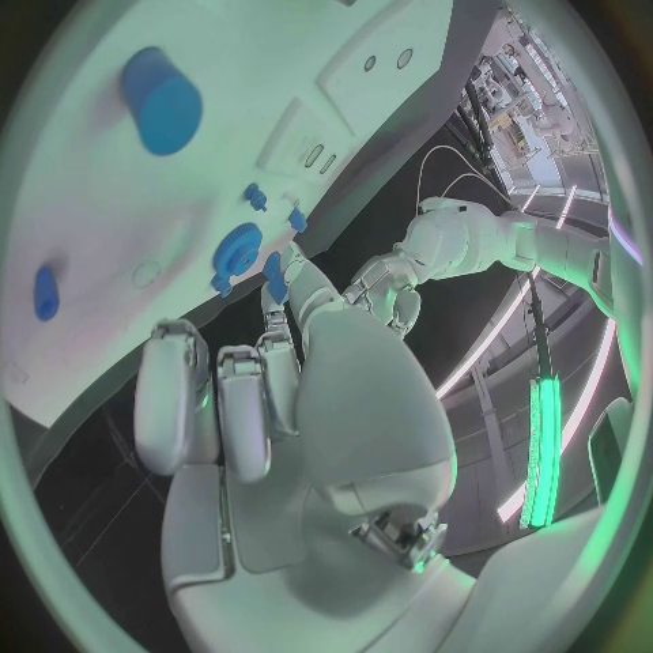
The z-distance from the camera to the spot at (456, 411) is 243.4 centimetres.
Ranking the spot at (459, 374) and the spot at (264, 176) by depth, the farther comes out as the spot at (459, 374).
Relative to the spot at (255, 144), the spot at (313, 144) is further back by 3.7 centimetres.
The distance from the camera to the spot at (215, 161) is 8.7 centimetres.
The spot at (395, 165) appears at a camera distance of 42.7 centimetres.
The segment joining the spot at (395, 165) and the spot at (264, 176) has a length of 47.4 centimetres.
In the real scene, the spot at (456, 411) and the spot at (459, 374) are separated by 98.5 centimetres, point to point.
